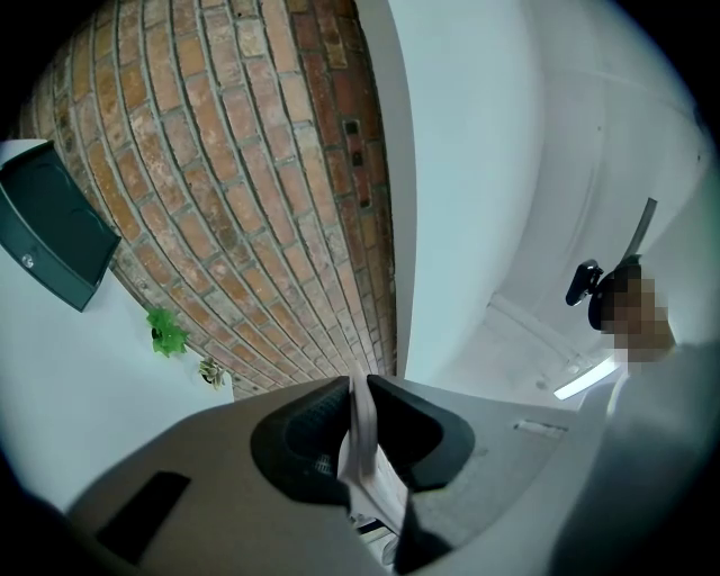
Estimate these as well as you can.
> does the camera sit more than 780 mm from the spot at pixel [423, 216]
no
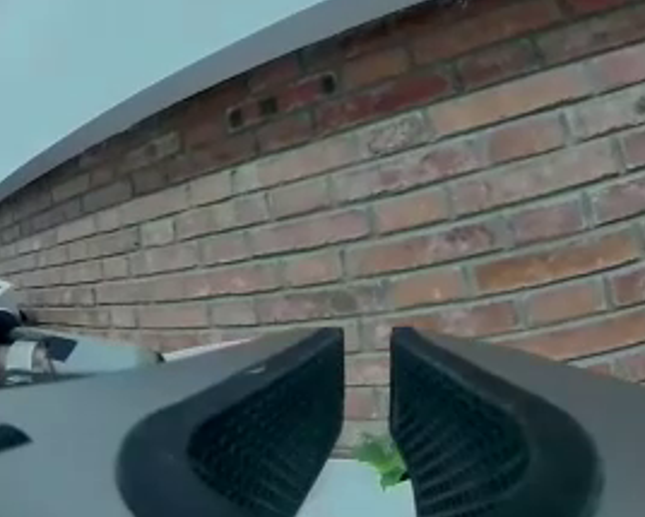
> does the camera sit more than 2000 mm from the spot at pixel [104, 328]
no
